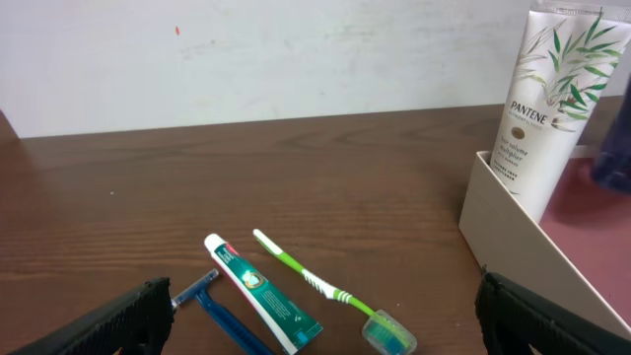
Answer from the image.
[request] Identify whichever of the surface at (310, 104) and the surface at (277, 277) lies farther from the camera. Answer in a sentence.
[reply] Seen from the camera, of the surface at (310, 104) and the surface at (277, 277) the further one is the surface at (310, 104).
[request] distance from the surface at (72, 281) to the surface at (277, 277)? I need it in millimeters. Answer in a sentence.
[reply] A straight line from the surface at (72, 281) to the surface at (277, 277) would be 207 millimetres long.
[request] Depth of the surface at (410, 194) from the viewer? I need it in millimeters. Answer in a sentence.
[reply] In camera coordinates, the surface at (410, 194) has a depth of 397 millimetres.
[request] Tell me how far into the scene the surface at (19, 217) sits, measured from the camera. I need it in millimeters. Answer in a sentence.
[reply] Judging by eye, the surface at (19, 217) is 410 millimetres from the camera.
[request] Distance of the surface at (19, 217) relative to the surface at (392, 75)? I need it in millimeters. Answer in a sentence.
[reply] The segment joining the surface at (392, 75) and the surface at (19, 217) has a length of 594 millimetres.
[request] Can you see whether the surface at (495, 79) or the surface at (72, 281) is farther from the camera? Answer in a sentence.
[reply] Of the surface at (495, 79) and the surface at (72, 281), the more remote from the camera is the surface at (495, 79).
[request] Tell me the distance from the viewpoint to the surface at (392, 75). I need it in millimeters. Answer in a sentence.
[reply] From the lens, the surface at (392, 75) is about 573 millimetres away.
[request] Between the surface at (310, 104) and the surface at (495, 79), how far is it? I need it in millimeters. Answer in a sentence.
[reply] Between the surface at (495, 79) and the surface at (310, 104), the distance is 344 millimetres.
